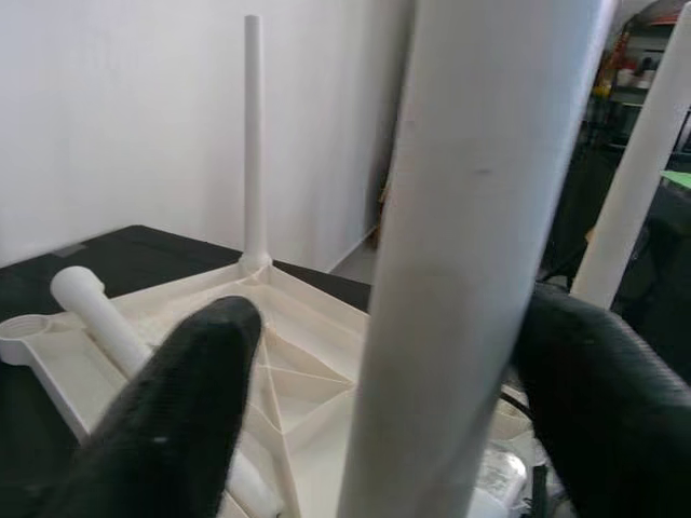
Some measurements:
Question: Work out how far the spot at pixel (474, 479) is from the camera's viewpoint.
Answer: Around 9.4 cm.

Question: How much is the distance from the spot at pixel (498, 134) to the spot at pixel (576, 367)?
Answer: Around 4.0 cm.

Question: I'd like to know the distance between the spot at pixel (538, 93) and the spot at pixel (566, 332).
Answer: Around 4.0 cm.

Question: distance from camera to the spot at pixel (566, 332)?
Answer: Around 7.5 cm.

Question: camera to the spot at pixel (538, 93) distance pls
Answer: Around 6.8 cm.

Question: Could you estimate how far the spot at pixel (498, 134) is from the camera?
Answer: Around 7.1 cm.

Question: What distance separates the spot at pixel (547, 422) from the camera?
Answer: Around 7.8 cm.

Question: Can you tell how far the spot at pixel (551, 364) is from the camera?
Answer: Around 7.8 cm.

